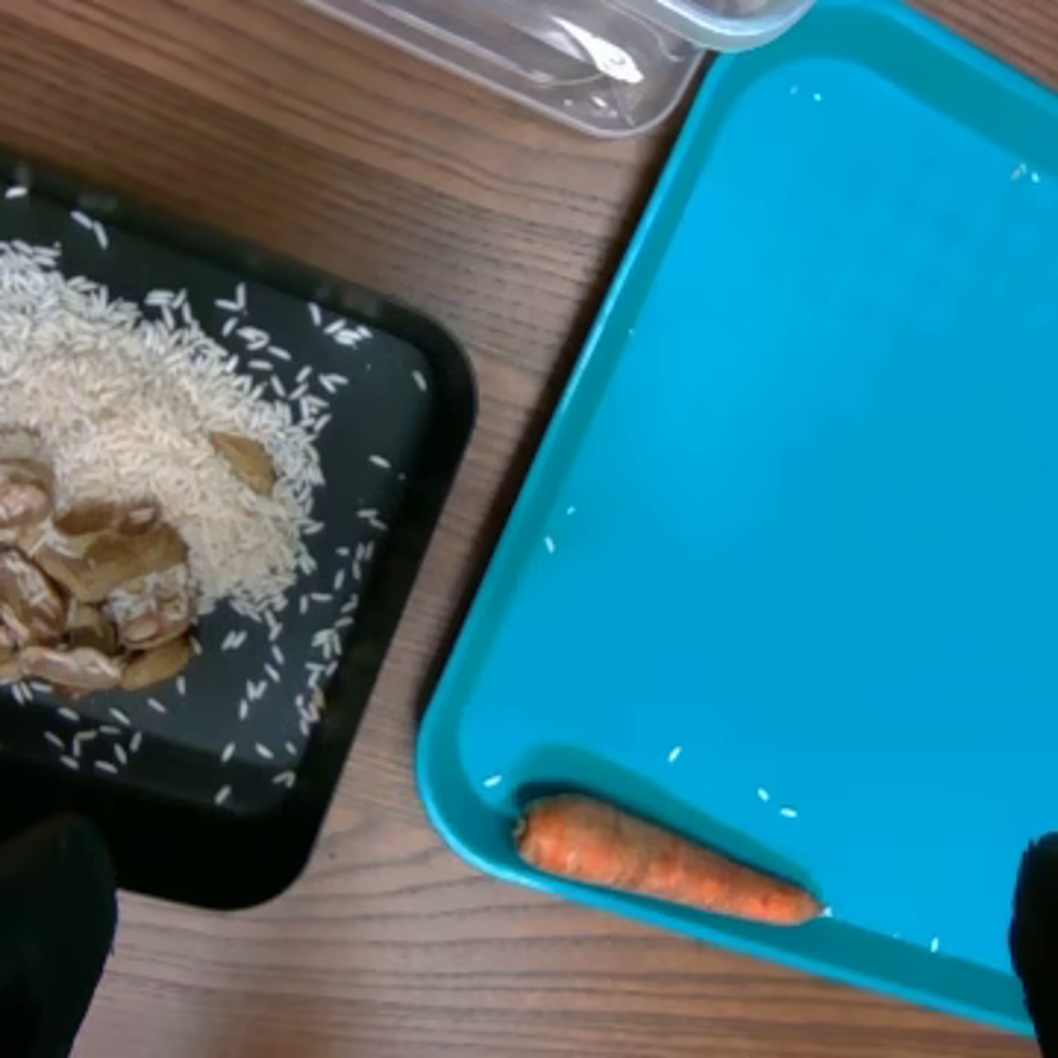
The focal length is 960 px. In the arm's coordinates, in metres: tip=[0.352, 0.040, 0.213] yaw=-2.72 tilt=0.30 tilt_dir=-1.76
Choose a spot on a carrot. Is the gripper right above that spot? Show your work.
Carrot: pixel (586, 841)
Where the gripper would land: (444, 502)
Offset right in the image ≈ 0.044 m
Offset up in the image ≈ -0.113 m
Image right, in the arm's axes = (cos(yaw), sin(yaw)) = (cos(-2.72), sin(-2.72)) = (-0.912, -0.409)
Image up, in the arm's axes = (-sin(yaw), cos(yaw)) = (0.409, -0.912)
Move = offset right * image right + offset up * image up = 0.044 * (-0.912, -0.409) + (-0.113) * (0.409, -0.912) = (-0.086, 0.085) m
New position = tip + move = (0.352, 0.040) + (-0.086, 0.085) = (0.266, 0.125) m
Length of the move = sqrt((-0.086)^2 + 0.085^2) = 0.121 m
Lined up (within 0.02 m)? 0.121 >= 0.02, so no
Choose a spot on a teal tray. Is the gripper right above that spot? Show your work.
Teal tray: pixel (997, 559)
Where the gripper would land: (444, 502)
Offset right in the image ≈ 0.197 m
Offset up in the image ≈ -0.026 m
Image right, in the arm's axes = (cos(yaw), sin(yaw)) = (cos(-2.72), sin(-2.72)) = (-0.912, -0.409)
Image up, in the arm's axes = (-sin(yaw), cos(yaw)) = (0.409, -0.912)
Move = offset right * image right + offset up * image up = 0.197 * (-0.912, -0.409) + (-0.026) * (0.409, -0.912) = (-0.190, -0.057) m
New position = tip + move = (0.352, 0.040) + (-0.190, -0.057) = (0.162, -0.017) m
Length of the move = sqrt((-0.190)^2 + (-0.057)^2) = 0.198 m
Lined up (within 0.02 m)? 0.198 >= 0.02, so no
